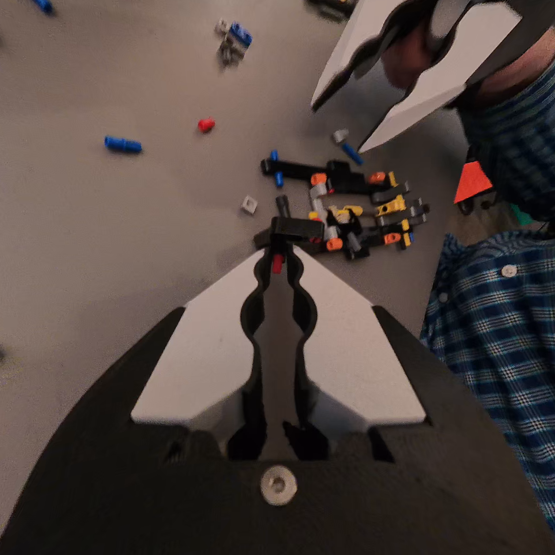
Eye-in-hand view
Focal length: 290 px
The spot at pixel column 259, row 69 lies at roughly 21 cm from the camera.
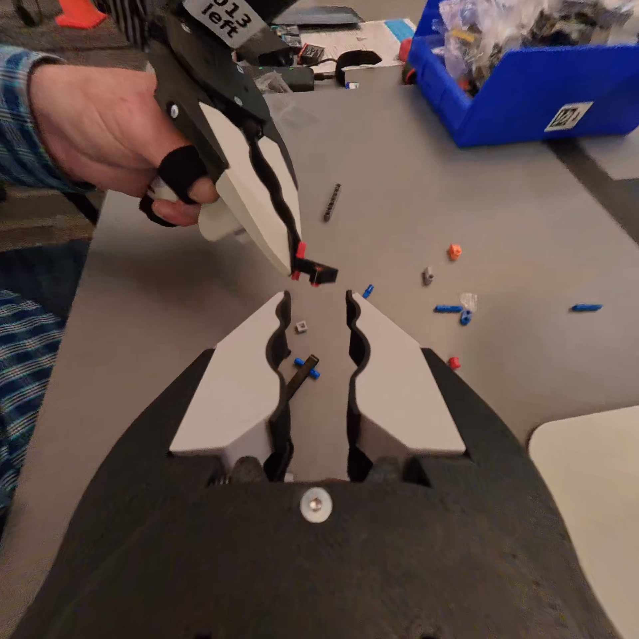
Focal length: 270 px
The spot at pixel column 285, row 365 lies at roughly 22 cm from the camera.
